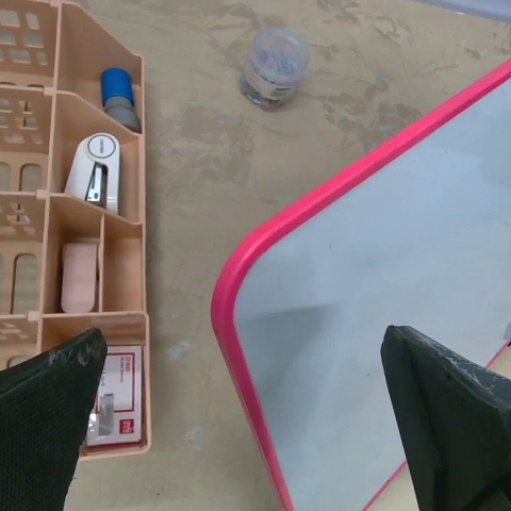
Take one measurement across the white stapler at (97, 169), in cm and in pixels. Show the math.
Actual span ≈ 3.6 cm
Endpoints: (72, 162), (119, 175)
Span in pixels = √((119 − 72)² + (175 − 162)²) = 49 px
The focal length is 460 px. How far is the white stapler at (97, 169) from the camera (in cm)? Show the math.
Distance = focal length × actual span / span in pixels = 460 × 3.6 / 49 = 33.8 cm
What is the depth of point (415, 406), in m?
0.128
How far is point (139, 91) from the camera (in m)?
0.426
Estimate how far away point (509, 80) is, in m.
0.192
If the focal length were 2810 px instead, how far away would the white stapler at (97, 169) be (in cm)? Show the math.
Distance = focal length × actual span / span in pixels = 2810 × 3.6 / 49 = 206.4 cm
